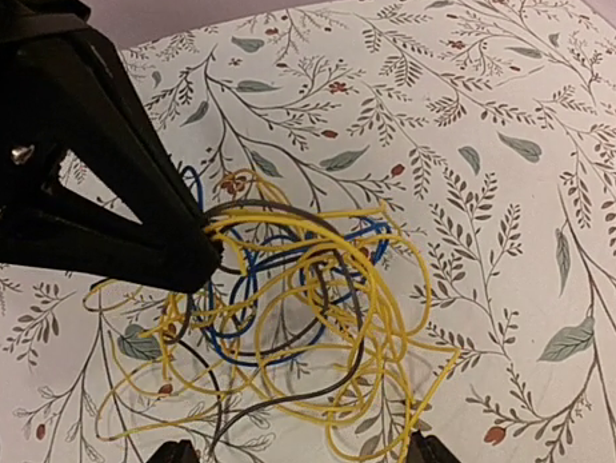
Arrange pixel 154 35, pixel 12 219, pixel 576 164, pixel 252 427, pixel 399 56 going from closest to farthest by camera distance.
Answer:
pixel 12 219
pixel 252 427
pixel 576 164
pixel 399 56
pixel 154 35

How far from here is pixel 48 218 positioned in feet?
0.381

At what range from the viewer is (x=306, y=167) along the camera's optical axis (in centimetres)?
26.7

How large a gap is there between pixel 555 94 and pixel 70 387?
0.367 m

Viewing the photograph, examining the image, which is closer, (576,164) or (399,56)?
(576,164)

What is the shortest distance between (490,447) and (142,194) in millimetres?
172

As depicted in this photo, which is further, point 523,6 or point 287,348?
point 523,6

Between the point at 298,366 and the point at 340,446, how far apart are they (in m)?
0.042

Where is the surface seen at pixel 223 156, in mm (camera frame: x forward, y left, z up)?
(277, 53, 46)

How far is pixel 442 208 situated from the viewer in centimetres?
24.4

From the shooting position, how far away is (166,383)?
199mm

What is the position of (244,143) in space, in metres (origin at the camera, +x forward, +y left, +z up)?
(0.282, 0.040, 0.056)

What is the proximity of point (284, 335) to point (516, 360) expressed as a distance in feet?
0.365

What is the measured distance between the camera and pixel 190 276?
128mm

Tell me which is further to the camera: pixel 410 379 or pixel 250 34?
pixel 250 34

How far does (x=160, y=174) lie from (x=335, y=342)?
124 mm

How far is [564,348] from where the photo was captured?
0.194 metres

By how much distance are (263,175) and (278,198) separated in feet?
0.066

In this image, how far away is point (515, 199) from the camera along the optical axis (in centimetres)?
24.5

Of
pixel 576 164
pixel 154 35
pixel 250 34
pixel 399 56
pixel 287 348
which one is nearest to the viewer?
pixel 287 348

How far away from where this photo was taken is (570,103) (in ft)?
0.947

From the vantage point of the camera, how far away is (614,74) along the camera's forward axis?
0.309m

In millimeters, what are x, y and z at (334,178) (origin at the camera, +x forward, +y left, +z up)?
(261, -15, 31)
